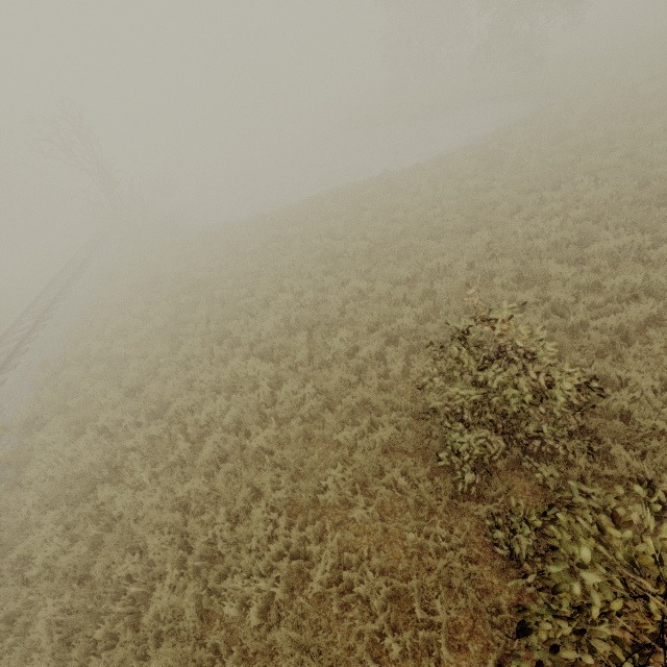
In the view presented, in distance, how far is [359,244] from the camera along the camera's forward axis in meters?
11.5

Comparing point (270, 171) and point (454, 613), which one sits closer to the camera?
point (454, 613)

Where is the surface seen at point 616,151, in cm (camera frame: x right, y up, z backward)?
(968, 622, -1141)

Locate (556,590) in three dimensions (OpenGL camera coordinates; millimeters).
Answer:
(1466, -1693, -2197)

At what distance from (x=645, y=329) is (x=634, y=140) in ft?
31.3

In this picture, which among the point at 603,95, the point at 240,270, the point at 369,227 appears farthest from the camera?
the point at 603,95

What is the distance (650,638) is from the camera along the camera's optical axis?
2221 millimetres

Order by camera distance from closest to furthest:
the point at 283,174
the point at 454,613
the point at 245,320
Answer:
1. the point at 454,613
2. the point at 245,320
3. the point at 283,174

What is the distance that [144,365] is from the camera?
999 centimetres

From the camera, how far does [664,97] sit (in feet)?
45.4

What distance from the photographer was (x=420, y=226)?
489 inches

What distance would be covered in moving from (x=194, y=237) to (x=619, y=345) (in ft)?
66.3

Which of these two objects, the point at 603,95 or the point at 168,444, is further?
the point at 603,95

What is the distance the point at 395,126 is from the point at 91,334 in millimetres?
28820

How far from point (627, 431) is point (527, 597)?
8.61ft

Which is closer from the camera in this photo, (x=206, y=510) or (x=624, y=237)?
(x=206, y=510)

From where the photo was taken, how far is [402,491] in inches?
195

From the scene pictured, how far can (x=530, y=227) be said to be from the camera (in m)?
9.55

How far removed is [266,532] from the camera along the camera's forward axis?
5141 mm

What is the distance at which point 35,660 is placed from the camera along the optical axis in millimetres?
4664

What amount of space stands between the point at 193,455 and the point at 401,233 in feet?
31.5

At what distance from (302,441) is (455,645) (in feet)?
12.1

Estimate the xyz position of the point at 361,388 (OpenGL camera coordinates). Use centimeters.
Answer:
(56, -112, -680)
